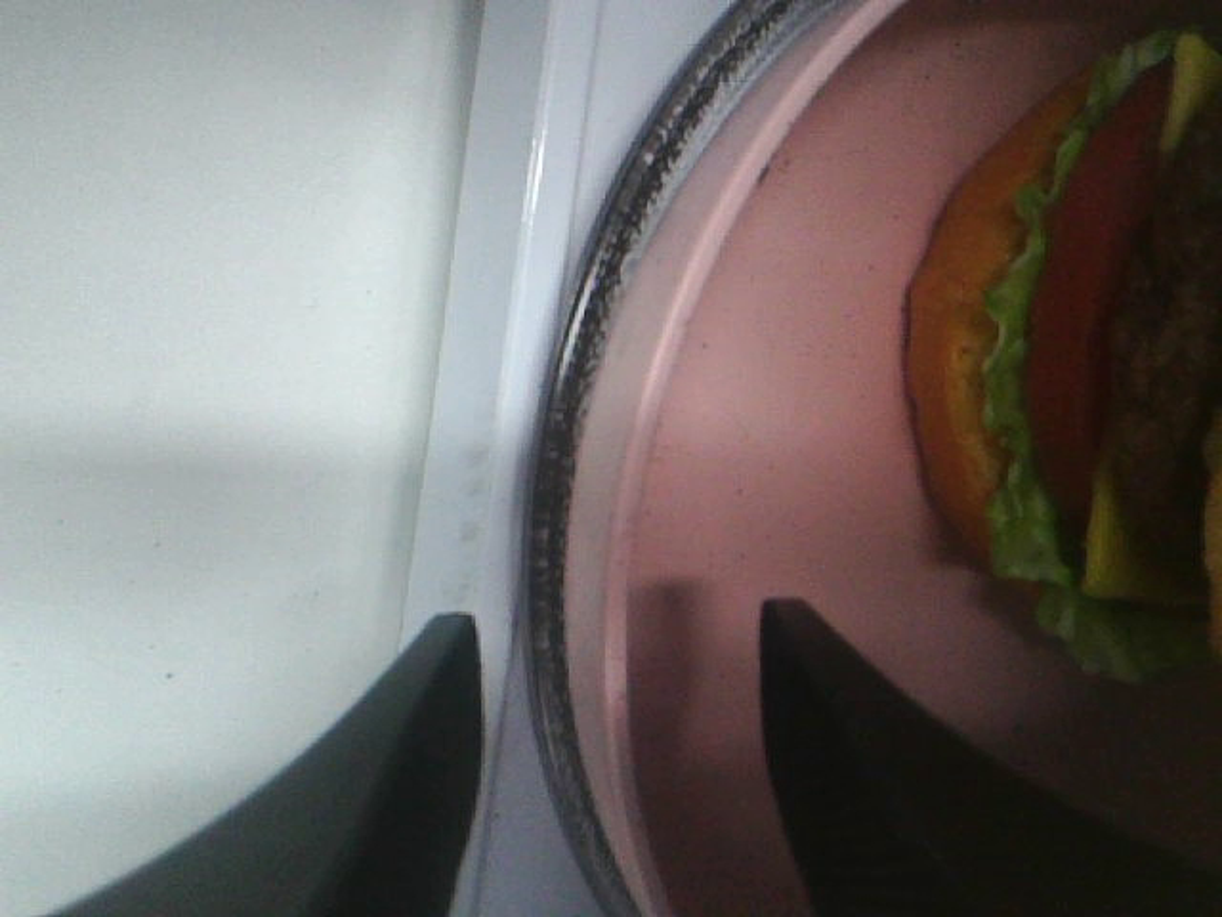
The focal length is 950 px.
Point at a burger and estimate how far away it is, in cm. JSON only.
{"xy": [1062, 371], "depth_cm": 14.8}
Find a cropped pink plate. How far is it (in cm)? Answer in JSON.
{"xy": [749, 472], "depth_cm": 16.5}
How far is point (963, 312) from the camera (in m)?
0.160
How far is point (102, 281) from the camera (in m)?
0.165
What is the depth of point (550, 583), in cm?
14.3
